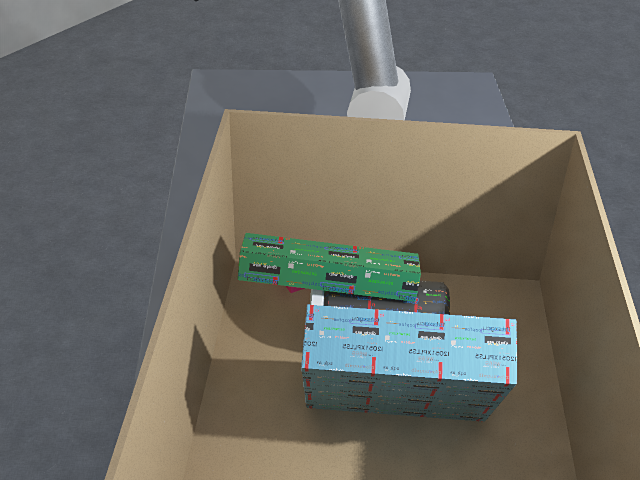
**Estimate the true distance between the spot at x=488, y=290 and the spot at x=429, y=374. No need to be exact. Reply in plain English.**
The distance is about 13 in.

**Checking: how far is the box at pixel x=407, y=362 from the spot at x=262, y=168? No need to be exact. Reply in plain English.**
Just about 14 in.

**What distance separates the box at pixel x=407, y=362 from the camera? No need to be exact. Reply in plain English.**
The camera is 30 in from the box at pixel x=407, y=362.

